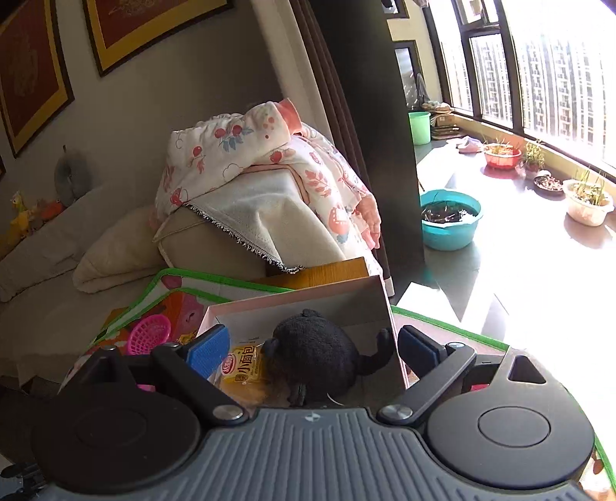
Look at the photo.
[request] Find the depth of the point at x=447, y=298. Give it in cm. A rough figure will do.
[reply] Close to 101 cm.
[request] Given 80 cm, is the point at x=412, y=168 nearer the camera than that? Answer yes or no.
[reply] no
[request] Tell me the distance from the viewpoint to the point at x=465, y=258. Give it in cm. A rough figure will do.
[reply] 116 cm or so.
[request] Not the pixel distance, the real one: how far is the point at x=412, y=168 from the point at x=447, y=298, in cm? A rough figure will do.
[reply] The distance is about 50 cm.
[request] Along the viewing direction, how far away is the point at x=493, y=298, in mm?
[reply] Around 939 mm.
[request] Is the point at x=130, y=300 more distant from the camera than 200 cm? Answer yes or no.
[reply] no
